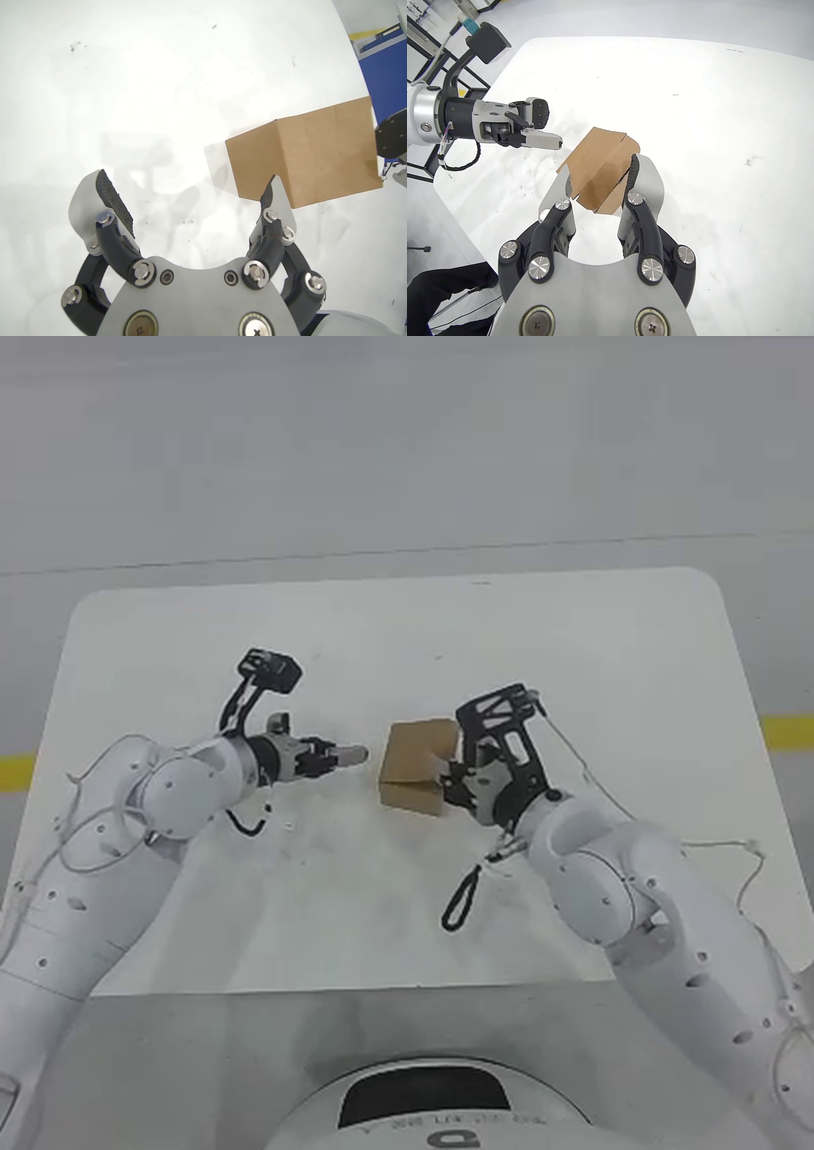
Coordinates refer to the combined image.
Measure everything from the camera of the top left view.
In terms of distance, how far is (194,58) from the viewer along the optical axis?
189 mm

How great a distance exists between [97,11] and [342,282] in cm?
63.2

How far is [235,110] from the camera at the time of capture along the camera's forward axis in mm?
210

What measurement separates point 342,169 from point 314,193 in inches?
1.24

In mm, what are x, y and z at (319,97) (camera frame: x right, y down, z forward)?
(242, -148, 288)

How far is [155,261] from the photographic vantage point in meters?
0.063

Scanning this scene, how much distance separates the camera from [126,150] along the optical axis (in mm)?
156

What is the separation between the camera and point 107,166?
14.8 cm

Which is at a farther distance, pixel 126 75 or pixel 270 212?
pixel 126 75

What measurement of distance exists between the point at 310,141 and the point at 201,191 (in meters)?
0.120

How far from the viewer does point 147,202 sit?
16.2cm

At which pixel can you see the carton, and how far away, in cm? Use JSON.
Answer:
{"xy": [304, 161], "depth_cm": 12.9}

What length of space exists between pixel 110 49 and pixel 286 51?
282 millimetres

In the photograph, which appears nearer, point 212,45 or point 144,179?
point 144,179

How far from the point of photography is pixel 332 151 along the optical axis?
125 mm

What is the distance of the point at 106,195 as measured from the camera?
0.085m

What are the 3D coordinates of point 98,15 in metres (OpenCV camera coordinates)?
(-0.107, -0.169, 0.147)

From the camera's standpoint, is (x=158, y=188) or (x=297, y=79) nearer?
(x=158, y=188)
